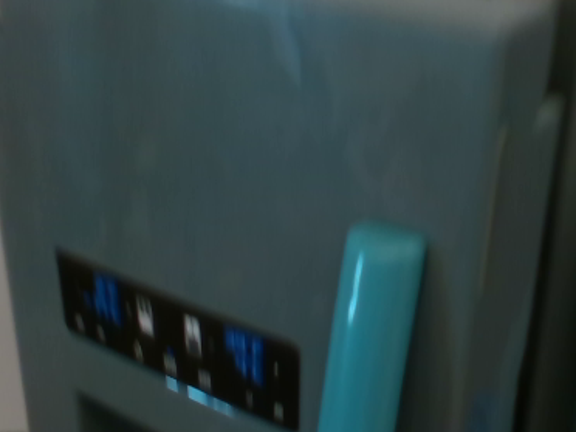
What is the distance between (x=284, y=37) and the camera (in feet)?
0.737

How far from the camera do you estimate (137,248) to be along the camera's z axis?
0.271 meters

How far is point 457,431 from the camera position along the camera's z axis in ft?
0.793

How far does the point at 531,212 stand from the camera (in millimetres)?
246

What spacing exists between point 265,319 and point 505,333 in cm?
6.7

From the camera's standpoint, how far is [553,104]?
0.239 m

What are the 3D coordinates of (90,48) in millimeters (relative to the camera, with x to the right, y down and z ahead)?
(-52, -44, 260)

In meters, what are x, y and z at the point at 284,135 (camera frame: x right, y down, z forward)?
(-0.001, -0.019, 0.232)

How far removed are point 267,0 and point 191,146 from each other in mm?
45

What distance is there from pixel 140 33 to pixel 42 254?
3.40 inches

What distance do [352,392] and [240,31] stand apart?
9.0cm

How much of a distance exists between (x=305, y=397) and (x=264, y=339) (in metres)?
0.019

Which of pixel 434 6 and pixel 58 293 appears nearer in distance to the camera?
pixel 434 6

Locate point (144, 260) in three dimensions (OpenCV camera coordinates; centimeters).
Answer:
(-4.1, 1.3, 27.1)

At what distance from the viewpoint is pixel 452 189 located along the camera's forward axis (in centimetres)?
21.2

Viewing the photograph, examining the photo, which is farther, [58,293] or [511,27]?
[58,293]

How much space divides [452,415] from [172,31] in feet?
0.394

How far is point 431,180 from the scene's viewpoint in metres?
0.214

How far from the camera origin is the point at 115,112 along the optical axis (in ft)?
0.857

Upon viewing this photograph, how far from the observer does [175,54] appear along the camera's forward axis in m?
0.244
